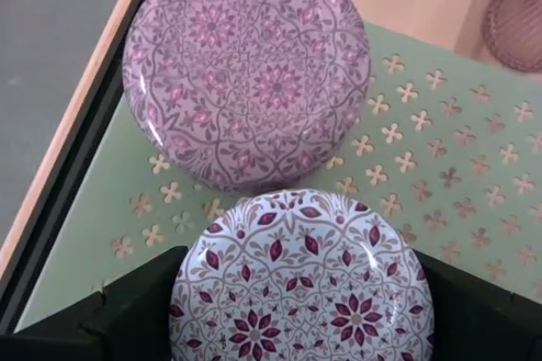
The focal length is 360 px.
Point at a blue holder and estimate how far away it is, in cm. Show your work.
Location: (302, 291)
Endpoints: (172, 291), (429, 291)
Size in the image = 429 - 172 = 257 px
Actual size ~ 5.8 cm
Distance from the camera = focal length * actual size / size in the image = 360 * 5.8 / 257 = 8.1 cm
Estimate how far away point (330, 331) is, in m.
0.076
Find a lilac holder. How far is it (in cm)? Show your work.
Location: (247, 88)
Endpoints: (125, 95), (365, 95)
Size in the image = 365 - 125 = 240 px
Actual size ~ 5.7 cm
Distance from the camera = focal length * actual size / size in the image = 360 * 5.7 / 240 = 8.6 cm
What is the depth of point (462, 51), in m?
0.249
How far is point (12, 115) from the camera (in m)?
1.124
